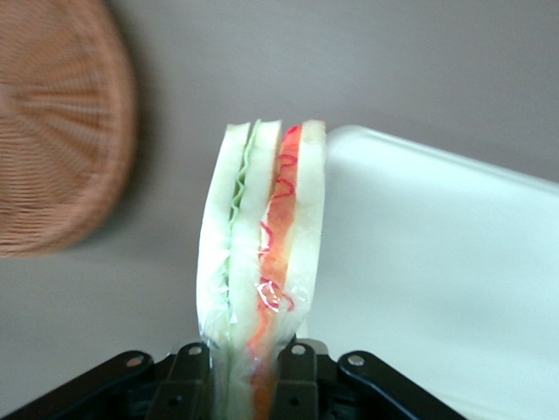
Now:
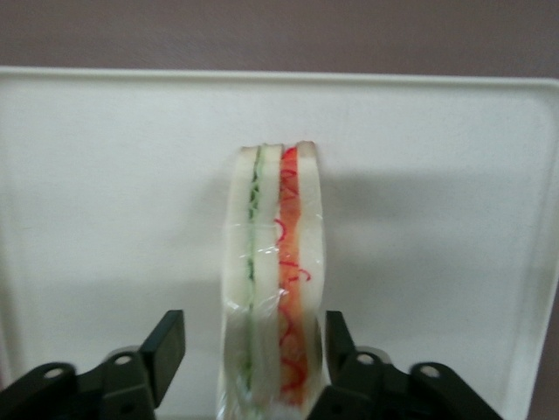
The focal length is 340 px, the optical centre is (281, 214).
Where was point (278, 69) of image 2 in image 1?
[539, 175]
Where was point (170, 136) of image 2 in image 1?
[449, 195]
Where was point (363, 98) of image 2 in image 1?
out of view
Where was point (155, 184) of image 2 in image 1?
[424, 221]
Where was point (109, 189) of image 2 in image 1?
[392, 216]
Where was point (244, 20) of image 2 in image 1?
[531, 139]
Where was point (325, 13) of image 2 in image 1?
out of view
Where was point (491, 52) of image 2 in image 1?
out of view
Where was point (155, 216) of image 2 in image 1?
[414, 241]
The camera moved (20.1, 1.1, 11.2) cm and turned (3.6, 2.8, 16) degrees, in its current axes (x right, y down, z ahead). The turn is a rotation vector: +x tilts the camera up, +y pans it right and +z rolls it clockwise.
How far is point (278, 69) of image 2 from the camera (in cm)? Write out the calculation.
Match in image 1: (539, 175)
Lens distortion: small
Without the rotation = (539, 175) rotated by (-3.6, -2.8, -16) degrees = (495, 133)
Parallax in x = 495 - 278 = 217 px
Pixels from centre = 495 - 281 = 214 px
Depth = (focal length * move right - pixels from centre * move ahead) / parallax = (340 * 20.1 - 214 * 11.2) / 217 = (6834 - 2396.8) / 217 = 4437.2 / 217 = 20.4 cm
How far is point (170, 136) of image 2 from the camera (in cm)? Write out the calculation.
Match in image 1: (449, 195)
Lens distortion: small
Without the rotation = (449, 195) rotated by (-3.6, -2.8, -16) degrees = (420, 174)
Parallax in x = 420 - 170 = 250 px
Pixels from centre = 420 - 281 = 139 px
Depth = (focal length * move right - pixels from centre * move ahead) / parallax = (340 * 20.1 - 139 * 11.2) / 250 = (6834 - 1556.8) / 250 = 5277.2 / 250 = 21.1 cm
